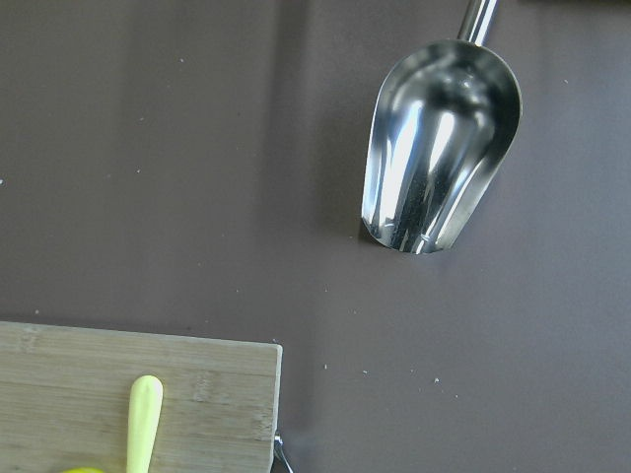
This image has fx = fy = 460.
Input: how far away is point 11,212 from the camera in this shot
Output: The depth at point 11,212 is 36.3 centimetres.
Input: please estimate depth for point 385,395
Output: Relative to the camera, point 385,395 sits at a depth of 33.2 centimetres.
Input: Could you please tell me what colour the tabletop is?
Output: The tabletop is a dark brownish grey.
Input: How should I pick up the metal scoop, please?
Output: Grip it by its handle.
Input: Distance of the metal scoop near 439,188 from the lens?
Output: From the viewpoint of this photo, the metal scoop near 439,188 is 32.5 centimetres away.
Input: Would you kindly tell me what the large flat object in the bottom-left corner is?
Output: It is a wooden board.
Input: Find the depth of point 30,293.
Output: Point 30,293 lies at roughly 35.5 centimetres from the camera.
